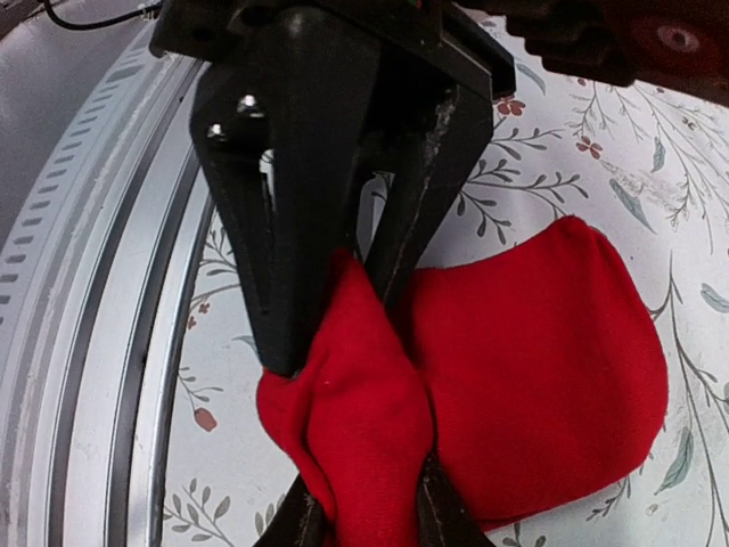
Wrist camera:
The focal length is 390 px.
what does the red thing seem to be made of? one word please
fabric
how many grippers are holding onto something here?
there's one gripper holding something.
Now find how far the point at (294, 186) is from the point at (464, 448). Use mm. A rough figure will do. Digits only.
75
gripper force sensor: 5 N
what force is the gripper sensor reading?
the gripper force sensor reads 5 N.
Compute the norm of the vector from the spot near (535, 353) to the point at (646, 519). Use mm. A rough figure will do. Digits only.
71
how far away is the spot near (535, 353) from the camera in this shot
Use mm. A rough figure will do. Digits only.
106
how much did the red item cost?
can't tell from the photo
